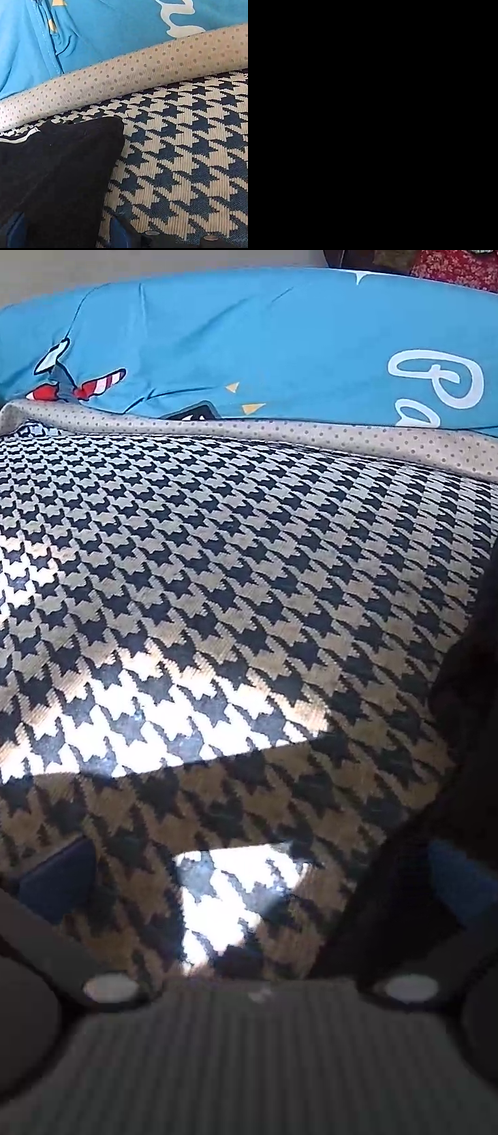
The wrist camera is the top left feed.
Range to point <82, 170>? 18.6 cm
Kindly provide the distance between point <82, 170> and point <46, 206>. 3.6 cm
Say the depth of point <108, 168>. 18.9 cm
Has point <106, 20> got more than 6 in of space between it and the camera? yes
